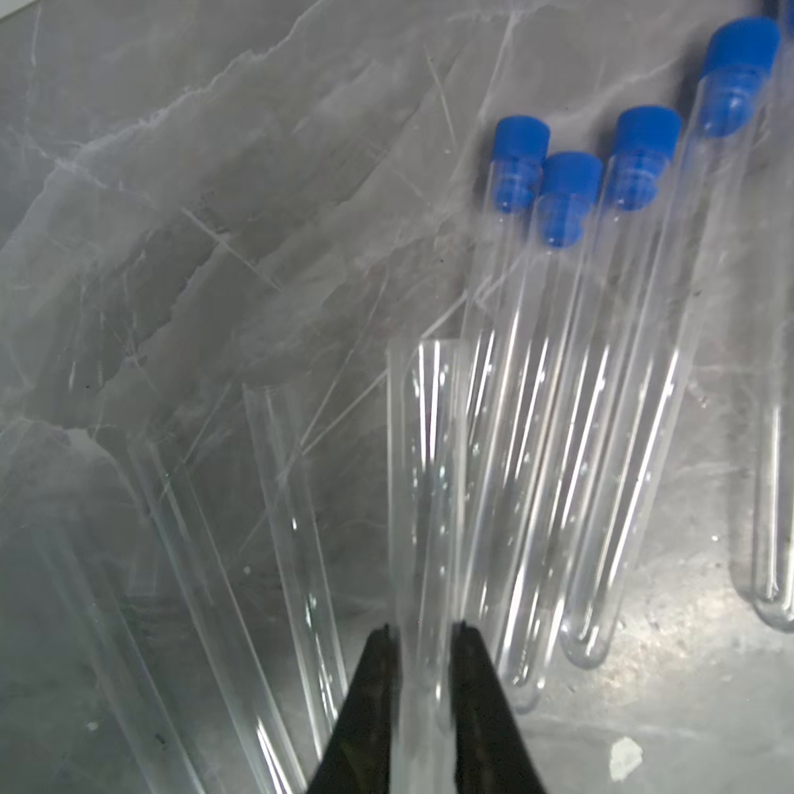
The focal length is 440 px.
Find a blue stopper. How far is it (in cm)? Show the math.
Pixel: (570, 169)
Endpoints: (541, 196), (594, 203)
Apparent size = sqrt((594 - 541)^2 + (203 - 196)^2) = 53 px
Physical size ≈ 1.5 cm
Depth = focal length * physical size / apparent size = 440 * 1.5 / 53 = 12.5 cm
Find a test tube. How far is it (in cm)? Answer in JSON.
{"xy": [742, 42], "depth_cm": 10.5}
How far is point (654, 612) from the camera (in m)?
0.126
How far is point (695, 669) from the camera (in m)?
0.124
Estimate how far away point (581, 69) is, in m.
0.126
